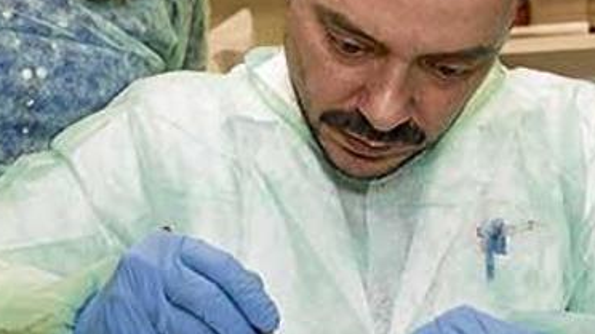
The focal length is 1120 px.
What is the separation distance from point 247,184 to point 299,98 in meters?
0.12

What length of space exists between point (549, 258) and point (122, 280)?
0.52m

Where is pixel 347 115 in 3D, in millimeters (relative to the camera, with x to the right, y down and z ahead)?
(55, -56, 1222)

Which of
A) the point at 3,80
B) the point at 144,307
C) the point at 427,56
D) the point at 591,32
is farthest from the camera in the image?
the point at 591,32

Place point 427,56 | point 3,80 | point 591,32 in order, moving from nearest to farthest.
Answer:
point 427,56 → point 3,80 → point 591,32

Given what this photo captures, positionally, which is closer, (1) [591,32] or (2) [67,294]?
(2) [67,294]

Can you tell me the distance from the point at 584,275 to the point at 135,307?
0.54 meters

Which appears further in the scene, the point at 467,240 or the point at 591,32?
the point at 591,32

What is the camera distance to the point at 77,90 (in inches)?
57.5

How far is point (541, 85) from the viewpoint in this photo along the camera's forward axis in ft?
4.63

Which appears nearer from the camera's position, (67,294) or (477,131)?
(67,294)

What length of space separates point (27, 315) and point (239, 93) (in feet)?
1.39

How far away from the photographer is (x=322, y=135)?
1.28 meters

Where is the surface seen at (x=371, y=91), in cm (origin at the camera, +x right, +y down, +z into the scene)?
(8, -8, 120)

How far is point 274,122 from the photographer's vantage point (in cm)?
133

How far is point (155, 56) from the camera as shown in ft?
5.12

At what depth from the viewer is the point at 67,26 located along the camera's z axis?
1472mm

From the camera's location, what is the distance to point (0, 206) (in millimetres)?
1219

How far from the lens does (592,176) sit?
4.34 ft

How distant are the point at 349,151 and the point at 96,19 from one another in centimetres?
43

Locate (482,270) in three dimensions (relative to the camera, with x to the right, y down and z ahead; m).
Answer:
(0.21, 0.12, 1.27)

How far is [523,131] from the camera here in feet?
4.45

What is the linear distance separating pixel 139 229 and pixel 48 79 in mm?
292
